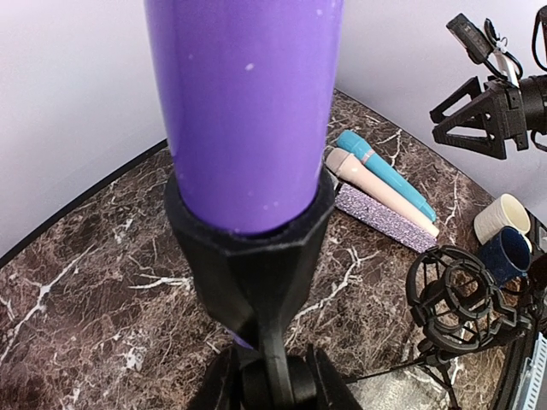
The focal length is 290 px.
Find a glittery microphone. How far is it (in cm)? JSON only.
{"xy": [354, 202], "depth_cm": 43.4}
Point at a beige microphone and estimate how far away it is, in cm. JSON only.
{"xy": [343, 162], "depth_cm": 47.4}
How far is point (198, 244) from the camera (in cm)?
7.0
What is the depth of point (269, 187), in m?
0.062
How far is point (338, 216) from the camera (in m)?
0.459
